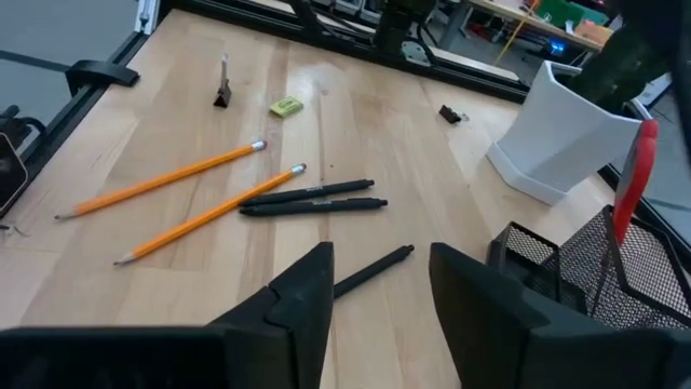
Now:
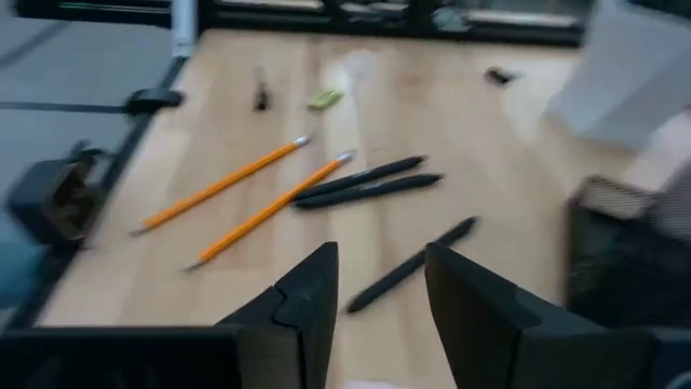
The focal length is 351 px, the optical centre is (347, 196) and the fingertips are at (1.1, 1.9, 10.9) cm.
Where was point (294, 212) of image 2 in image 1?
[239, 218]
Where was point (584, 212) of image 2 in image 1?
[504, 254]
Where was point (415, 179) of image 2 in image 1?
[365, 202]
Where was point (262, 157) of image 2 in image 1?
[216, 156]
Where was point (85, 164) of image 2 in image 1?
[17, 133]
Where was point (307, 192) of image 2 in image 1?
[257, 200]
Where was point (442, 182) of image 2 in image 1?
[386, 208]
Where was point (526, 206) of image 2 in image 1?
[456, 242]
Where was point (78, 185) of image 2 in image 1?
[6, 155]
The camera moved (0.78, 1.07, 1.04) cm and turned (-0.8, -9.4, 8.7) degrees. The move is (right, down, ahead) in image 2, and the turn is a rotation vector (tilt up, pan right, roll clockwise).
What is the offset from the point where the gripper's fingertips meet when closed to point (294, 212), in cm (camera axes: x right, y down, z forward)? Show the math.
In image 1: (239, 218)
Lens distortion: small
With the camera's turn undone = (239, 218) rotated by (0.8, 9.4, -8.7) degrees = (303, 224)
Shift in y = 224 - 212 = 12 px
Pixels from centre = 224 - 196 = 28 px
Depth = (focal length · move down - pixels from centre · move ahead) / shift = (351 · 1.07 - 28 · 1.04) / 12 = (375.57 - 29.12) / 12 = 346.45 / 12 = 28.9 cm
Right of the camera = (x - centre x) · depth / focal length = (294 - 347) · 28.9 / 351 = -4.4 cm
Down from the camera = (y - centre y) · depth / focal length = (212 - 196) · 28.9 / 351 = 1.3 cm
Offset = (right, down, depth) - fingertips = (-4.4, 1.3, 28.9) - (1.1, 1.9, 10.9) = (-5.5, -0.6, 18.0) cm
Between the fingers? no
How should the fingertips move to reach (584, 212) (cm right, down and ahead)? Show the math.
In image 1: (504, 254)
Lens distortion: small, but the shift is too small to rely on once the turn is undone
Estimated depth ≈ 29.1 cm
Right of the camera ≈ 19.9 cm
Down from the camera ≈ 1.4 cm
Offset = (right, down, depth) - fingertips = (19.9, 1.4, 29.1) - (1.1, 1.9, 10.9) = (18.8, -0.5, 18.2) cm
Between the fingers? no
